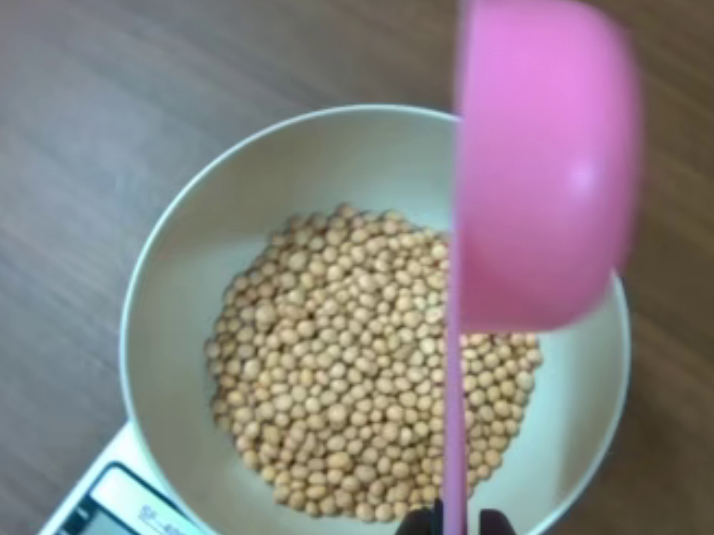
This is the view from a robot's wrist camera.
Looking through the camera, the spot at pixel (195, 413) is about 26.1 cm away.
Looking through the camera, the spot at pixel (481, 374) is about 27.8 cm away.
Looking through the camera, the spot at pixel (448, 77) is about 39.5 cm away.
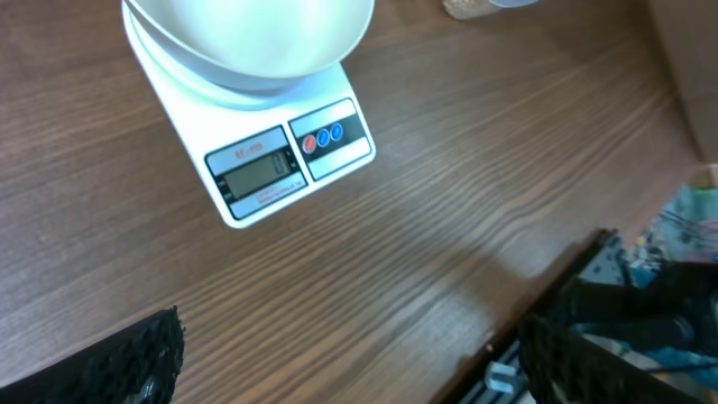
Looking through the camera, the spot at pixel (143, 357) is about 7.9 cm away.
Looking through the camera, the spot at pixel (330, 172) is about 32.1 cm away.
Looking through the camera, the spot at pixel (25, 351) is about 22.5 cm away.
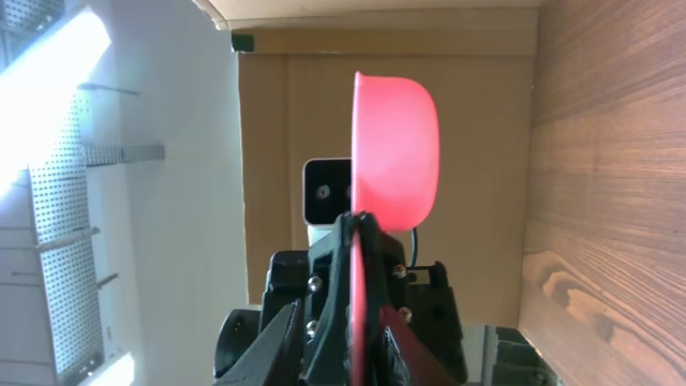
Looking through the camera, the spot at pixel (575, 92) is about 64.6 cm away.
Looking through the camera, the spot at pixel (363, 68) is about 85.5 cm away.
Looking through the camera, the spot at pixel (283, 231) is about 95.1 cm away.
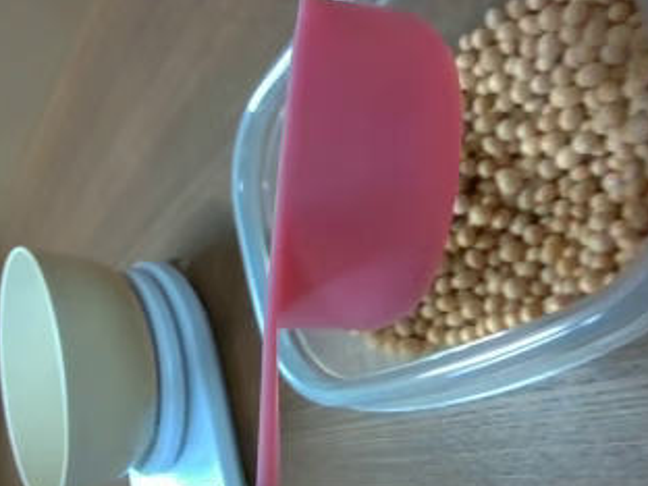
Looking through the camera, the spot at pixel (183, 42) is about 44.6 cm away.
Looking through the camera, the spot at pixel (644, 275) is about 13.3 cm away.
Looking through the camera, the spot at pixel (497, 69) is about 19.9 cm away.
